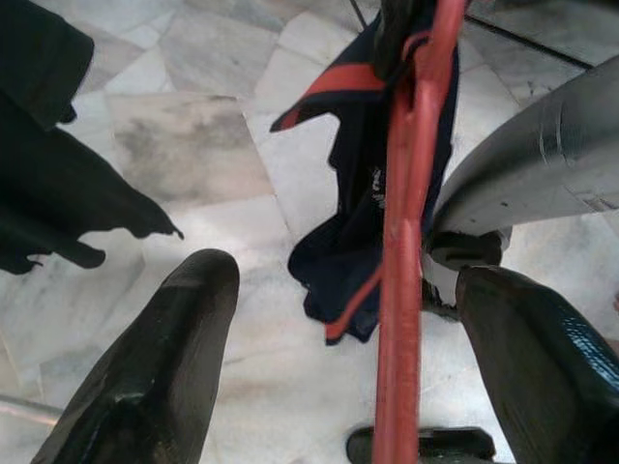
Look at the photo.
Between the spot at pixel (242, 444) and the spot at pixel (133, 25), the one lying at greater depth is the spot at pixel (133, 25).
Between the spot at pixel (459, 214) and the spot at pixel (164, 313), the distance is 36.9 cm.
The range from the camera to the spot at pixel (458, 416) is 69.4 cm.
In the real scene, the spot at pixel (242, 444) and the spot at pixel (126, 97) are separated by 86.0 cm, point to point.
Between the spot at pixel (22, 381) and the spot at pixel (126, 97), the one closer to the camera is the spot at pixel (22, 381).
In this image, the depth of the spot at pixel (459, 214) is roughly 39.2 cm.
From the lens, the spot at pixel (164, 313) is about 6.7 cm away.
